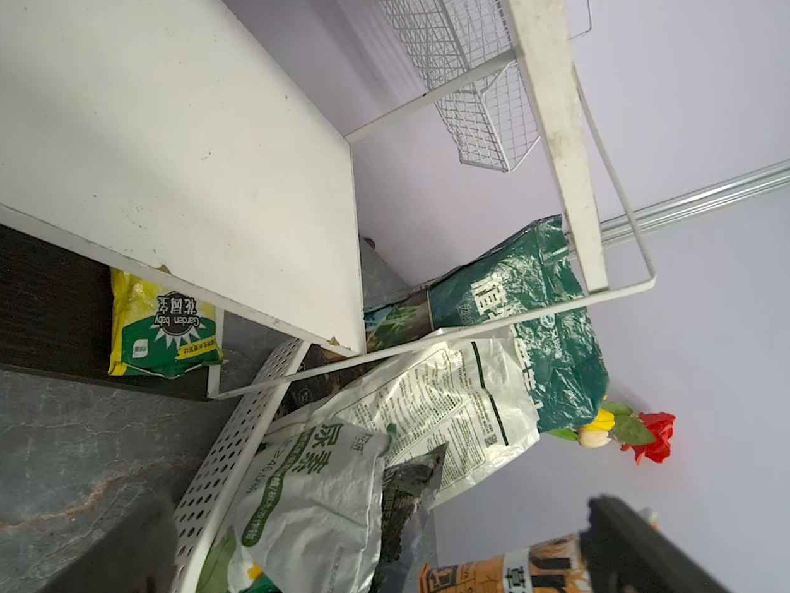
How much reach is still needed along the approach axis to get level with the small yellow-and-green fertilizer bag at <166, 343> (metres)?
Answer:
0.223 m
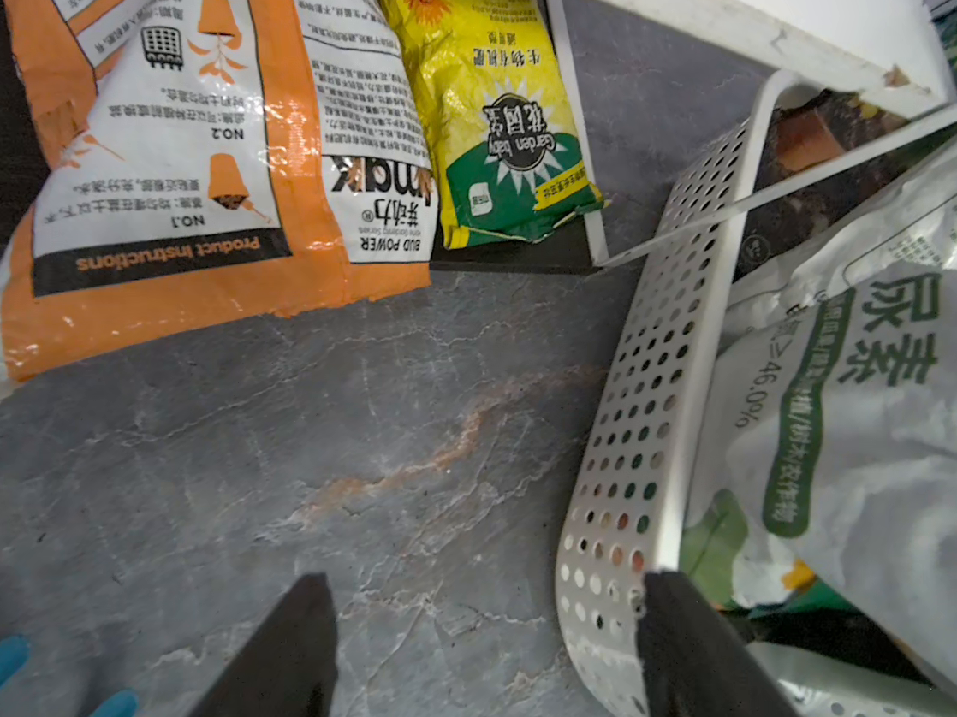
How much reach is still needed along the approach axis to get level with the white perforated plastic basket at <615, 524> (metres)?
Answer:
0.096 m
